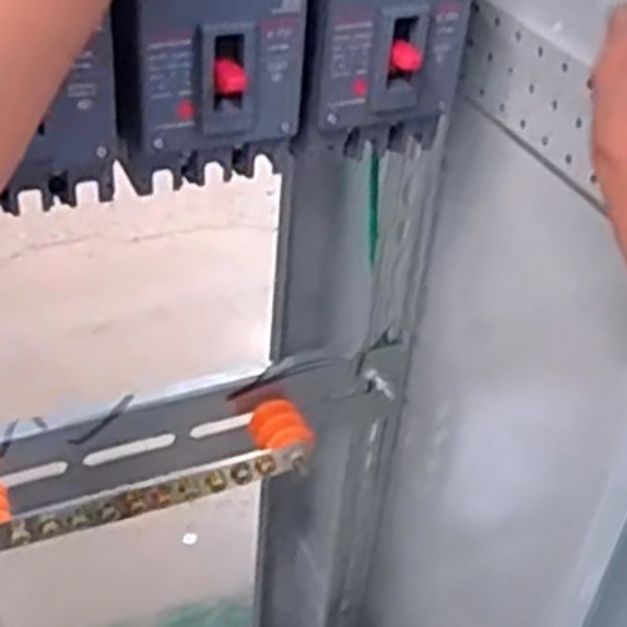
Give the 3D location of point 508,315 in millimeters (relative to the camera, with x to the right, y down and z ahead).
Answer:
(144, 1, 696)

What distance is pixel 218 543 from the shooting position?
1.277m

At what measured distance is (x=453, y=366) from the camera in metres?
0.732

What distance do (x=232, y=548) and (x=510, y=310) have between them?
714 millimetres

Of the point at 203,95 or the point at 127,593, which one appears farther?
the point at 127,593

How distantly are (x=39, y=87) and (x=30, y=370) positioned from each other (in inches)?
51.34

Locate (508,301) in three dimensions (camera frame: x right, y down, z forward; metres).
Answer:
(0.144, -0.009, 0.692)

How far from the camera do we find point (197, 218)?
1.839m

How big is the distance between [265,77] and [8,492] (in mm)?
316

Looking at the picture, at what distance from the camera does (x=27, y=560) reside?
113.6cm

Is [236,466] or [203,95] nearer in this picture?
[203,95]

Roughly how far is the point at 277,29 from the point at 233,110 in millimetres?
39

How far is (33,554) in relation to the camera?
113.9 cm

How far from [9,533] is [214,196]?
134.4cm

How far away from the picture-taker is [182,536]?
4.140 feet

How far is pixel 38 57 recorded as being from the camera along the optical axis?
0.912 feet

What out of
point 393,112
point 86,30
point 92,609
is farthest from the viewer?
point 92,609

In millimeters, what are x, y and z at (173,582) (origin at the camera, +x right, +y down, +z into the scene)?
(-181, 349, 1226)

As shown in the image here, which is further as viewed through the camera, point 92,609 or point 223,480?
point 92,609

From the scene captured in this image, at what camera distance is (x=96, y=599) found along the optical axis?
1.168 metres

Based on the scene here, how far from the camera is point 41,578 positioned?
1140mm

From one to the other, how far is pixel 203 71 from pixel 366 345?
29.4 cm

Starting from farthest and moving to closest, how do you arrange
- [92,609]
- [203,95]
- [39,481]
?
[92,609], [39,481], [203,95]
